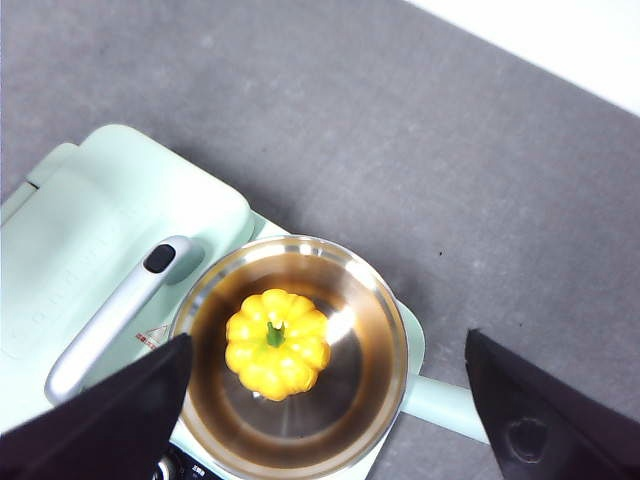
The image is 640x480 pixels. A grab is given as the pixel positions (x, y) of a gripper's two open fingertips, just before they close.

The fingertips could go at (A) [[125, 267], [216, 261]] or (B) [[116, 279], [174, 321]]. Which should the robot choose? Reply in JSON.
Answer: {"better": "B", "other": "blocked"}

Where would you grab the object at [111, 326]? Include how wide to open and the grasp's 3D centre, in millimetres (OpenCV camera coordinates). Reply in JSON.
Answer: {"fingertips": [[106, 295], [160, 333]], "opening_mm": 51, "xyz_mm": [-142, 56, 331]}

